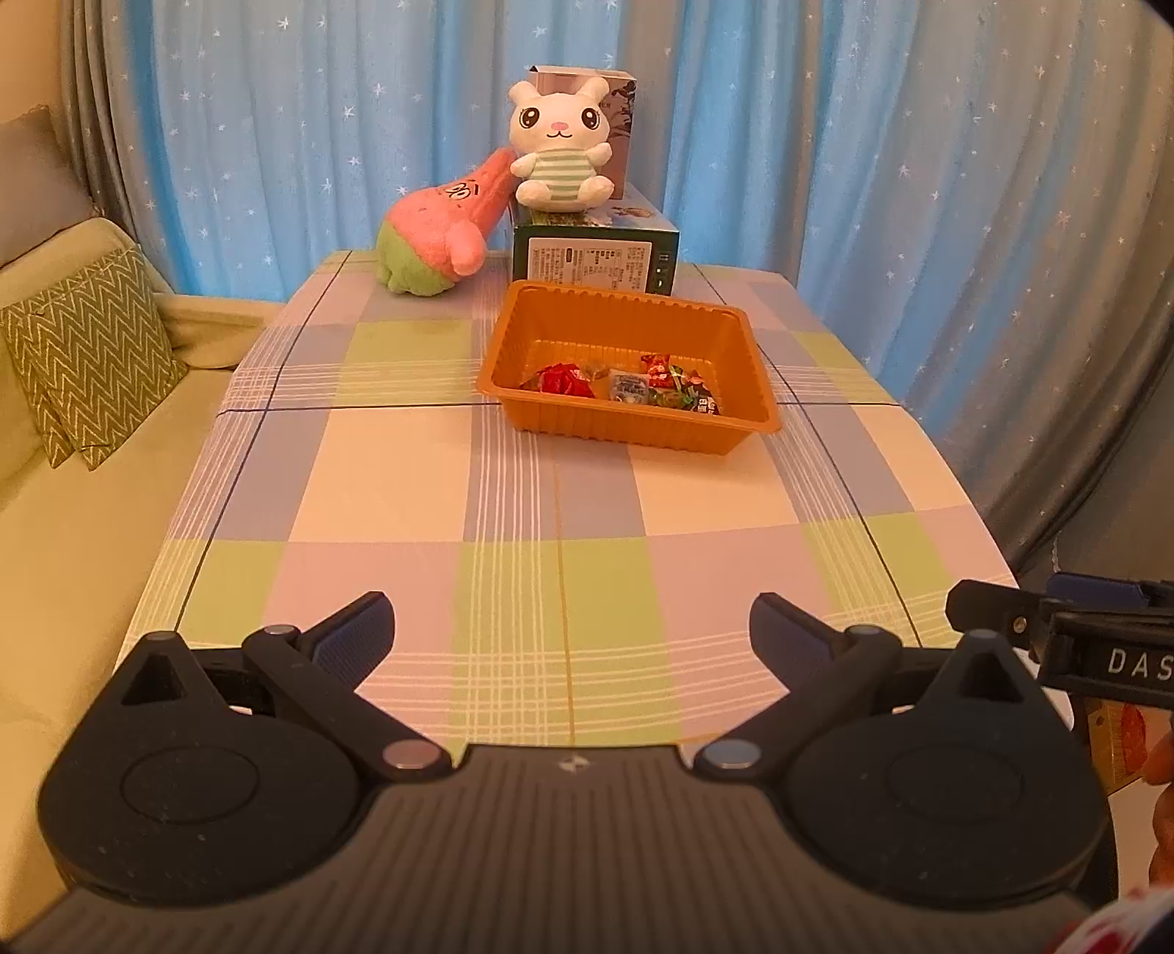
[request] Is the width of the orange tray at (x=544, y=323) over 670 mm? Return a boolean.
[reply] False
[request] In the image, to move the white rabbit plush to the orange tray at (x=544, y=323), is the direction down or up?
[reply] Down
